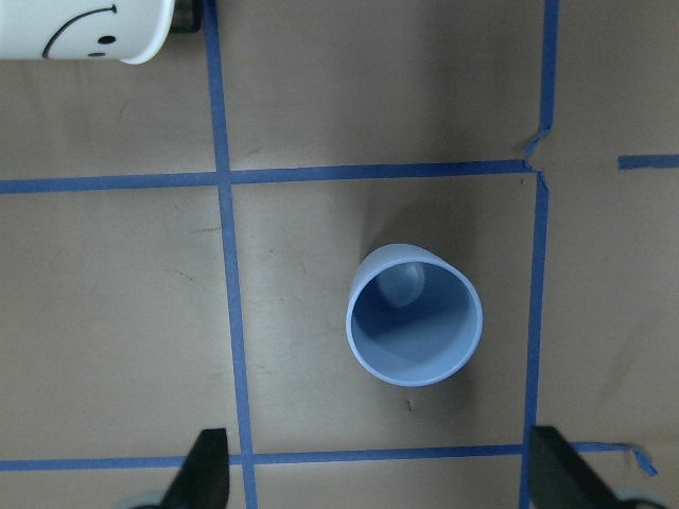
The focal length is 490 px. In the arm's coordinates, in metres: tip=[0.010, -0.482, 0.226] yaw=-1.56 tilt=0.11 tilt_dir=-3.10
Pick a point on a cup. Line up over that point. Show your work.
Cup: at (414, 310)
Where the gripper would land: (357, 268)
Gap right in the image ≈ 0.045 m
Gap up in the image ≈ -0.032 m
Image right, in the arm's axes = (cos(yaw), sin(yaw)) = (cos(-1.56), sin(-1.56)) = (0.011, -1.000)
Image up, in the arm's axes = (-sin(yaw), cos(yaw)) = (1.000, 0.011)
Move = gap right × image right + gap up × image up = 0.045 × (0.011, -1.000) + (-0.032) × (1.000, 0.011) = (-0.032, -0.045) m
Goal = tip + move = (0.010, -0.482) + (-0.032, -0.045) = (-0.022, -0.527) m
Length of the move = √((-0.032)² + (-0.045)²) = 0.055 m
Lined up before the move (within 0.02 m)? 0.055 ≥ 0.02, so no
